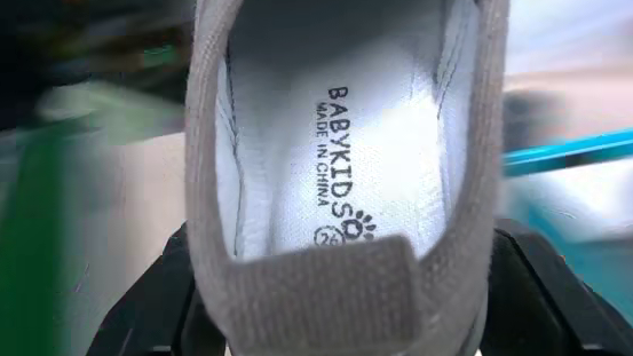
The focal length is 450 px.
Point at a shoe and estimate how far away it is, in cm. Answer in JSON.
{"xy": [346, 85], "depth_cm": 10.7}
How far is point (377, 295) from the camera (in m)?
0.054
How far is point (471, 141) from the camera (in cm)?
6.6
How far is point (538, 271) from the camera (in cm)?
7.0
